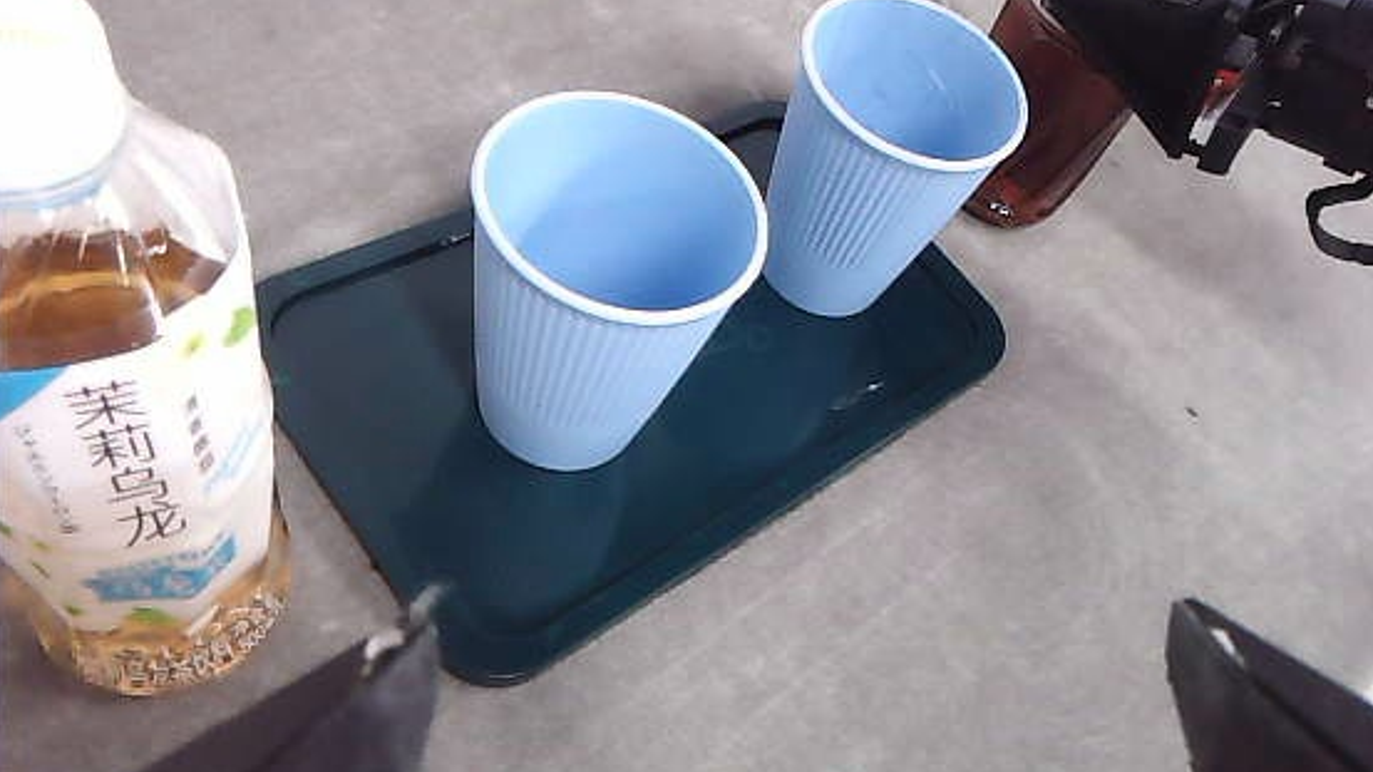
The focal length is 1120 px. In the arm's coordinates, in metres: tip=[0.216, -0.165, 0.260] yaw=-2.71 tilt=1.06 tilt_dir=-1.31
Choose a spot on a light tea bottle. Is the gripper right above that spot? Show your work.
Light tea bottle: pixel (105, 371)
Spot straight below the gripper: below the image
Offset right in the image ≈ -0.106 m
Offset up in the image ≈ 0.067 m
Image right, in the arm's axes = (cos(yaw), sin(yaw)) = (cos(-2.71), sin(-2.71)) = (-0.908, -0.418)
Image up, in the arm's axes = (-sin(yaw), cos(yaw)) = (0.418, -0.908)
Move = offset right × image right + offset up × image up = -0.106 × (-0.908, -0.418) + 0.067 × (0.418, -0.908) = (0.124, -0.017) m
Target = tip + move = (0.216, -0.165) + (0.124, -0.017) = (0.340, -0.182) m
Length of the move = √(0.124² + (-0.017)²) = 0.125 m
Lined up (within 0.02 m)? 0.125 ≥ 0.02, so no
